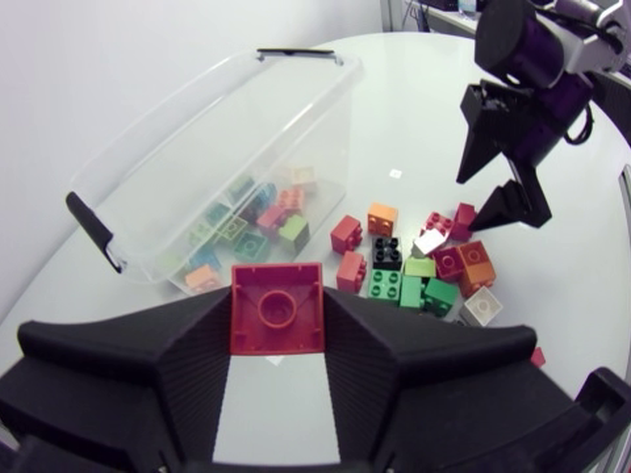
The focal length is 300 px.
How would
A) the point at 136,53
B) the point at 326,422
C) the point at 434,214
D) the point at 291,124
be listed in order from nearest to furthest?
the point at 291,124, the point at 326,422, the point at 434,214, the point at 136,53

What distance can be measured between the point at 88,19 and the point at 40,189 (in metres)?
0.32

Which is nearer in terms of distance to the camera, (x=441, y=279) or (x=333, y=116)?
(x=333, y=116)

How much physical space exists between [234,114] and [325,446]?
1.292 feet

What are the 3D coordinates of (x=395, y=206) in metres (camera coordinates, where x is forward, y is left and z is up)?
(0.370, -0.102, 0.036)

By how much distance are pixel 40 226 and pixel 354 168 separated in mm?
569

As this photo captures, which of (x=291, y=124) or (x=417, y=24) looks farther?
(x=417, y=24)

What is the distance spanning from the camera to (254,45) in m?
0.65

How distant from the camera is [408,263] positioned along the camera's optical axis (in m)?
0.29

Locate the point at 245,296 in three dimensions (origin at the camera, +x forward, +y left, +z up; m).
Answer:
(0.101, 0.024, -0.021)

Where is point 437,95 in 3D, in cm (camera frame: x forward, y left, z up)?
(51.8, -25.4, 27.6)

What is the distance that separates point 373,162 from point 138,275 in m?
0.36

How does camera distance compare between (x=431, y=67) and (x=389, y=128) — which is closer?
(x=389, y=128)

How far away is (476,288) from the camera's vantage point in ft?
0.86

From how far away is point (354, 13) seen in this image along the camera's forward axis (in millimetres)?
970

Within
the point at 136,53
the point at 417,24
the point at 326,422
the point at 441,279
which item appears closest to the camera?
the point at 326,422

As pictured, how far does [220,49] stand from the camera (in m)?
0.57

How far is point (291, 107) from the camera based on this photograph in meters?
0.36

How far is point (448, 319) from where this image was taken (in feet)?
0.90

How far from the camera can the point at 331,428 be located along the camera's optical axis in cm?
23.0

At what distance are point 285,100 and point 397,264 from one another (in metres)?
0.24

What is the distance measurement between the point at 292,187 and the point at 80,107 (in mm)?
446

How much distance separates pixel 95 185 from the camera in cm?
23.5
